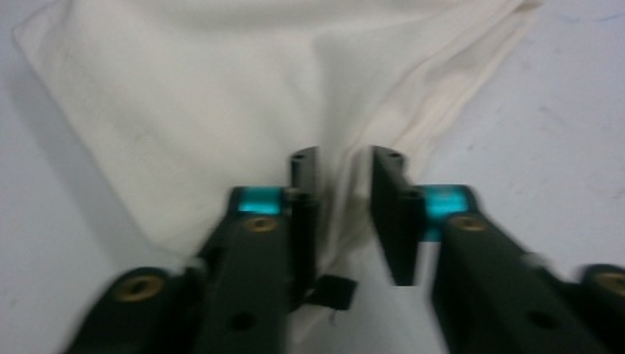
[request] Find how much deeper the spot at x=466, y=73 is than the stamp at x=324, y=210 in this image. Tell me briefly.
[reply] The camera can't see the stamp from here.
[request] how far apart the cloth at x=205, y=95 and the spot at x=103, y=33
Tell me briefly.
[reply] It's about 6 cm.
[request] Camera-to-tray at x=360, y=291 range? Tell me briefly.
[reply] I can't see the tray here.
